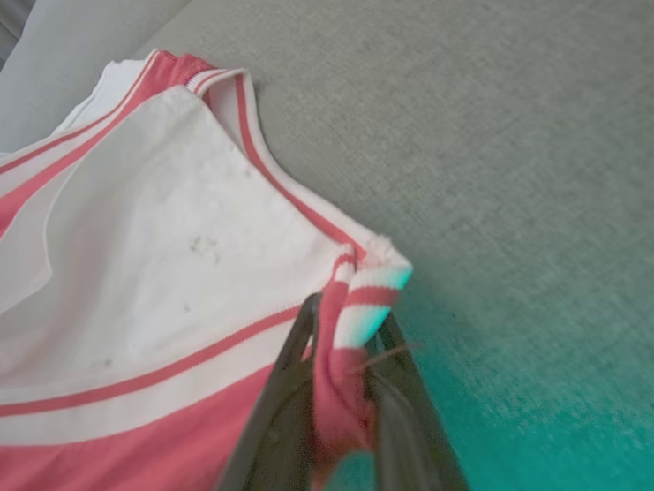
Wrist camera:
Q1. please estimate depth for point x=280, y=430
(A) 36 mm
(B) 137 mm
(C) 70 mm
(D) 267 mm
A1. (C)

Q2. Say whether point x=491, y=433 sits closer to the lens than point x=340, y=191 does.
(A) Yes
(B) No
A2. (A)

Q3. Compute the depth of point x=477, y=22 in camera coordinates.
(A) 143 mm
(B) 225 mm
(C) 563 mm
(D) 356 mm
A3. (A)

Q4. Camera-to-point x=422, y=147 range?
(A) 74 mm
(B) 129 mm
A4. (B)

Q5. Depth of point x=324, y=162 from the viewer?
(A) 146 mm
(B) 86 mm
(C) 246 mm
A5. (A)

Q6. Range to point x=601, y=127?
(A) 62 mm
(B) 105 mm
A6. (B)

Q7. how far away is point x=491, y=433 from point x=324, y=162
(A) 52 mm
(B) 325 mm
(C) 95 mm
(D) 176 mm
A7. (C)

